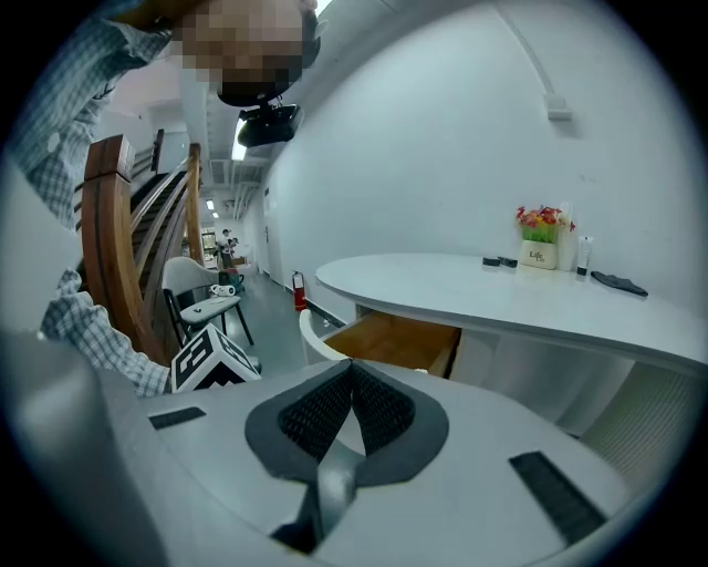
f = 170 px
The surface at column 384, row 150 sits 0.801 meters from the camera.
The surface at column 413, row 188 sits 0.732 meters from the camera.
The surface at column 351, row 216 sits 1.129 meters from the camera.
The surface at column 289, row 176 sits 1.949 meters from the camera.
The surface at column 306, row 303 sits 2.037 meters from the camera.
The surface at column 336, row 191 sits 1.208 meters from the camera.
